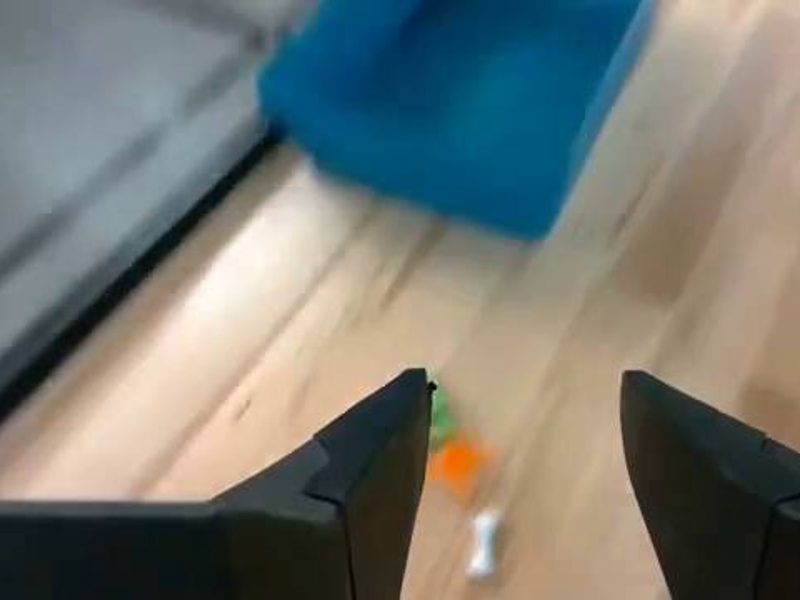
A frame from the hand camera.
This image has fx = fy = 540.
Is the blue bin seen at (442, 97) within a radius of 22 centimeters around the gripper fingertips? No.
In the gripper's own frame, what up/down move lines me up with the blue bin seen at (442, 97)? 6.3 centimeters up.
